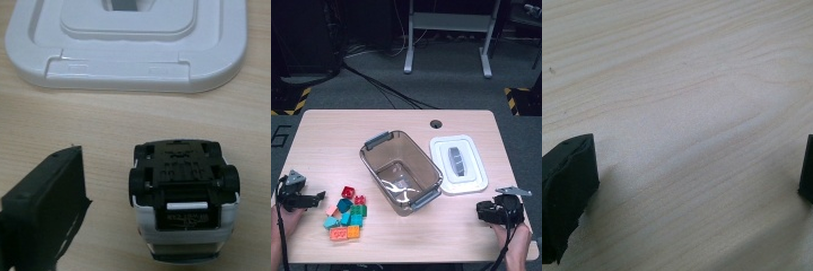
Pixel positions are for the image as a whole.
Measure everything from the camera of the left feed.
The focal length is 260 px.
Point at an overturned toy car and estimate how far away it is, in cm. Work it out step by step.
Location: (183, 199)
Edge pixels: (129, 200), (239, 200)
Size in pixels = 239 - 129 = 110 px
Real size ≈ 3.4 cm
Depth = focal length · real size / size in pixels = 260 · 3.4 / 110 = 8.0 cm
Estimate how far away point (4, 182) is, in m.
0.153
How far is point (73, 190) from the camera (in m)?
0.087
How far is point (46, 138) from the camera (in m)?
0.163
